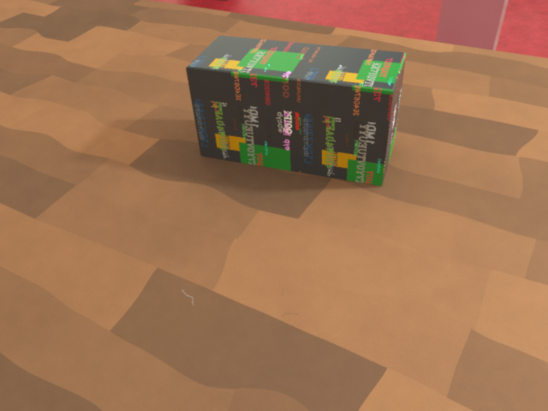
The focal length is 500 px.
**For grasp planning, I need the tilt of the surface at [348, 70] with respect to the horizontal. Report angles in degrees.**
0

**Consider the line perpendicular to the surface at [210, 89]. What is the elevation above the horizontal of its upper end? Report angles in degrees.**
0

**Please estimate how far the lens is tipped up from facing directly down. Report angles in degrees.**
50

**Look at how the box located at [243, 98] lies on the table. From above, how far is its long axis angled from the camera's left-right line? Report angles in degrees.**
19

